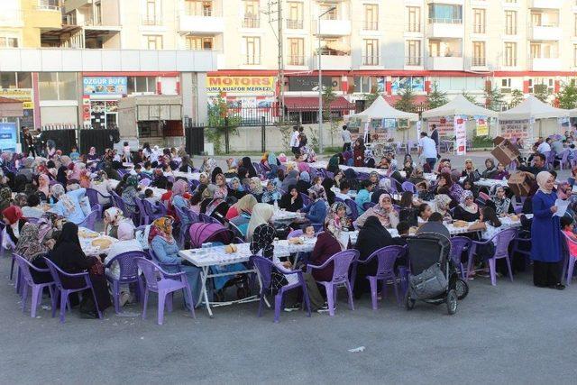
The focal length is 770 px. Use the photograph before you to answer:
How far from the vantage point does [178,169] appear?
859 inches

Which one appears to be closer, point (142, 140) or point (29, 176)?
point (29, 176)

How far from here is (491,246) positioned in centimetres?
1062

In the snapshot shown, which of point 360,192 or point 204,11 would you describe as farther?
point 204,11

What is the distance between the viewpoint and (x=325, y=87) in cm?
5438

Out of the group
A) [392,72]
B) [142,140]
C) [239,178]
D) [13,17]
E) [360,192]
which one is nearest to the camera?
[360,192]

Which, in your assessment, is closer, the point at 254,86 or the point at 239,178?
the point at 239,178

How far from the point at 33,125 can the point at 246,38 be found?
1741 cm

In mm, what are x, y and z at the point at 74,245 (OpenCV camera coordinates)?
(-2527, 628, 9125)

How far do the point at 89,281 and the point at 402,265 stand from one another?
389 cm

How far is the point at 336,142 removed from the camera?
41281 mm

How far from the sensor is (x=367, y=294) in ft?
33.5

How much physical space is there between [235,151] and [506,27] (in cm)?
3570

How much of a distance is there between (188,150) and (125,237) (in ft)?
85.3

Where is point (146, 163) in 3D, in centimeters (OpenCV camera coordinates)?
(-373, -76, 2033)

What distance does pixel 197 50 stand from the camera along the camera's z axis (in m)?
40.7

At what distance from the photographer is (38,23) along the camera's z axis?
47.9m

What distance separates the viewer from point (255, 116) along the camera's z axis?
50.5m

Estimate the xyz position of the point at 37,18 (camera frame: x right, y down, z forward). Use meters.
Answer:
(-15.53, -10.77, 47.84)

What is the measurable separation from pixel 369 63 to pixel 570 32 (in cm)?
2074

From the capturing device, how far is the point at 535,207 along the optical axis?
10453 millimetres

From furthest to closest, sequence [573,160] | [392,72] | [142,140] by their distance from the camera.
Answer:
[392,72]
[142,140]
[573,160]

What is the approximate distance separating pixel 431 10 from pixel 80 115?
99.6 ft
